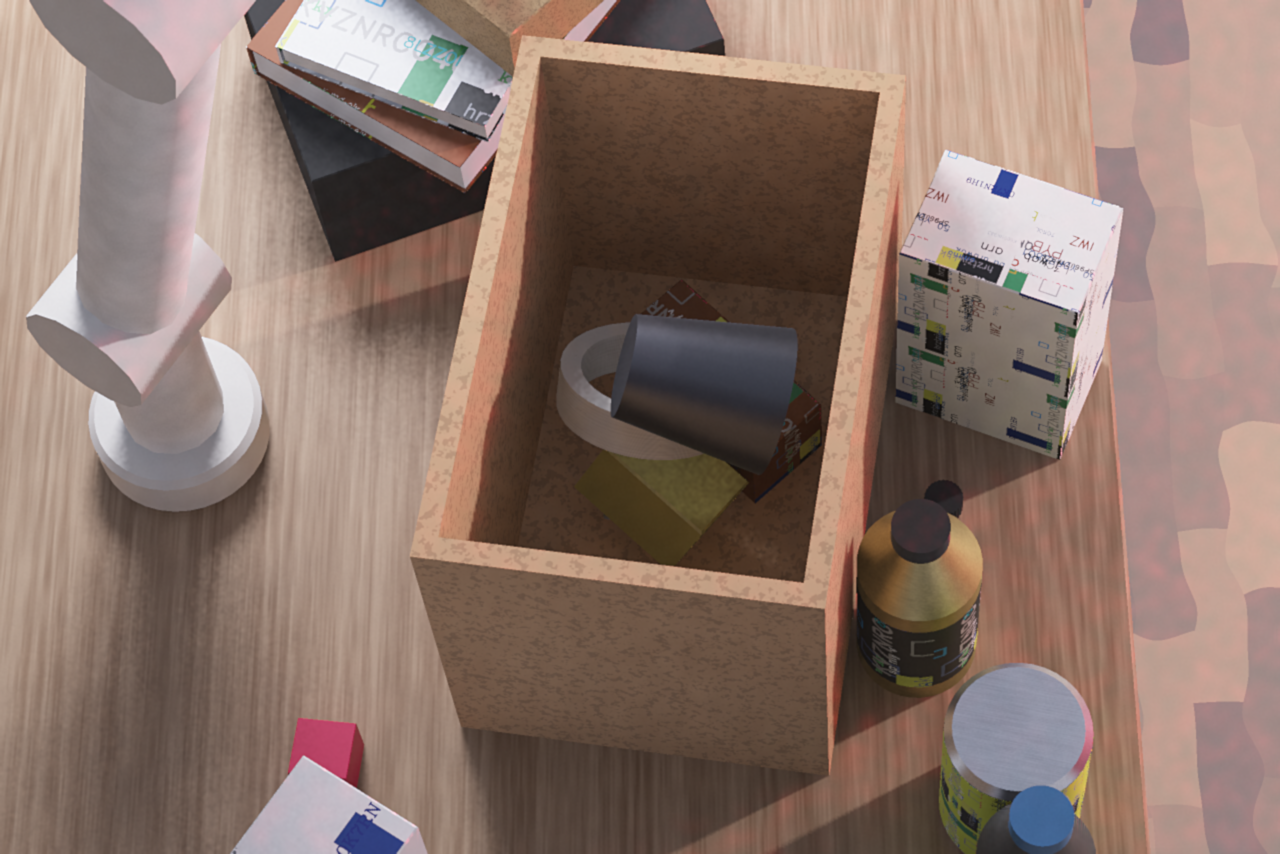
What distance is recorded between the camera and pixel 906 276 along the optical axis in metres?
1.66

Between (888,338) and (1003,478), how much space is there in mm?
101

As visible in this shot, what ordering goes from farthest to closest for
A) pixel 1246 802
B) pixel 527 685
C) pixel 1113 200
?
1. pixel 1113 200
2. pixel 1246 802
3. pixel 527 685

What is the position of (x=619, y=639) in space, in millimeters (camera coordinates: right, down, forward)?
(-10, 105, 1574)

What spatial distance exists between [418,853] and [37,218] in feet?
1.82

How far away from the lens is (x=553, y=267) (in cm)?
177.1

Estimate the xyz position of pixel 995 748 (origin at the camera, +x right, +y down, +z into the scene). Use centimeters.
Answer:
(17.6, 15.9, 157.9)

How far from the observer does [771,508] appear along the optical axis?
5.788 ft

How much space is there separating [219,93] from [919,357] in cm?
47.2

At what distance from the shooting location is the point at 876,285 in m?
1.59

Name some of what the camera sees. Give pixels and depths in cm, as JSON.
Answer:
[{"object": "box", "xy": [1004, 302], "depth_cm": 164.2}, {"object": "can", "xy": [1010, 745], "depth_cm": 157.9}]

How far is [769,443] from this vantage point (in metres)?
1.61

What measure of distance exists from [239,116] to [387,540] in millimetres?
299

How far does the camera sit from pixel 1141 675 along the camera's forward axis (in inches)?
93.62

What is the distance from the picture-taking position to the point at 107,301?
1.60 m

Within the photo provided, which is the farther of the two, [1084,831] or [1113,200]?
[1113,200]

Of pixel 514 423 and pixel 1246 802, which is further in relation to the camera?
pixel 1246 802

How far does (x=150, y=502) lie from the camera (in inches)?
70.08
